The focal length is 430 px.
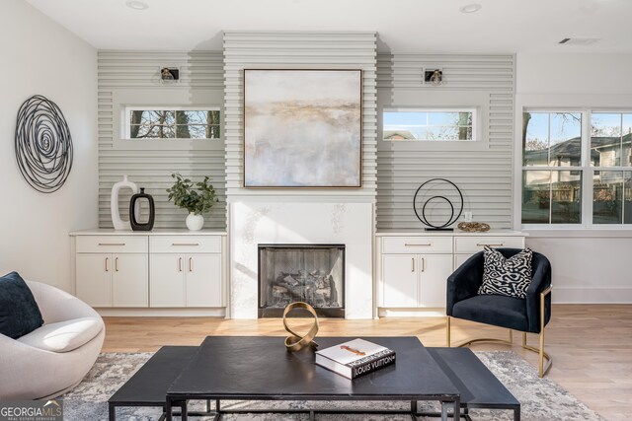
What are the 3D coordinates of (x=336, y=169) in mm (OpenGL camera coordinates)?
(204, 417, -4285)

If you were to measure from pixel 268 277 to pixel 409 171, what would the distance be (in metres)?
1.99

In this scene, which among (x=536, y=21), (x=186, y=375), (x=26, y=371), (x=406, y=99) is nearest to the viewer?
(x=186, y=375)

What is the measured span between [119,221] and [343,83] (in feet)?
8.97

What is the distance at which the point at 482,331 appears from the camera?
12.8ft

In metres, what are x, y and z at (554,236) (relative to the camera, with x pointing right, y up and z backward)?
(2.71, -0.29, -4.84)

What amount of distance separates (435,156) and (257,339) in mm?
3264

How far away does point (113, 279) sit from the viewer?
4.27 meters

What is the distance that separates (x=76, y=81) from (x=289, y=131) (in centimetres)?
225

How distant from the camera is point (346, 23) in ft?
13.2

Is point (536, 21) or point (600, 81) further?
point (600, 81)

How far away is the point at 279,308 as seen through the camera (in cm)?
428

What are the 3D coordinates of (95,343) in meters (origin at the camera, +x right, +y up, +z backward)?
(-1.45, -0.88, -2.80)

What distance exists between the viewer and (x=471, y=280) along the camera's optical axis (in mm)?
3498

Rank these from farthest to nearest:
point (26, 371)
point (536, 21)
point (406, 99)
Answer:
1. point (406, 99)
2. point (536, 21)
3. point (26, 371)

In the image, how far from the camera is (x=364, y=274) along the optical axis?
4.29m

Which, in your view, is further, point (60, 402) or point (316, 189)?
point (316, 189)

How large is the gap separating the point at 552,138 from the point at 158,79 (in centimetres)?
458

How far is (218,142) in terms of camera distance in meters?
4.80

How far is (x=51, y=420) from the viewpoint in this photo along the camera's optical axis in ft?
7.32

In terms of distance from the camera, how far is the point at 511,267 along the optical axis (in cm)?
344

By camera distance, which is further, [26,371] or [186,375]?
[26,371]

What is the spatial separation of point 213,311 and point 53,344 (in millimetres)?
1958
